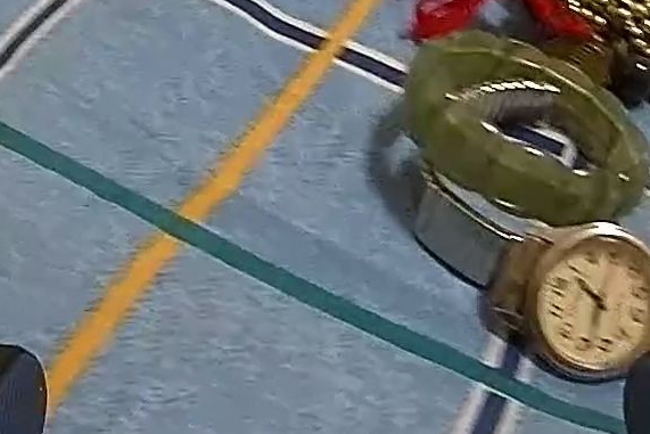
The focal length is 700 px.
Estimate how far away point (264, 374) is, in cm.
13.6
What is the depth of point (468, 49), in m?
0.184
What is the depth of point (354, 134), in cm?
18.3
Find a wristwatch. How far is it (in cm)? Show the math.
Position in the image: (587, 294)
Edges: (547, 366), (588, 223)
Size in pixels = √((588 - 547)² + (366 - 223)²) = 149 px
Physical size ≈ 3.3 cm
Depth = focal length · physical size / size in pixels = 700 · 3.3 / 149 = 15.5 cm
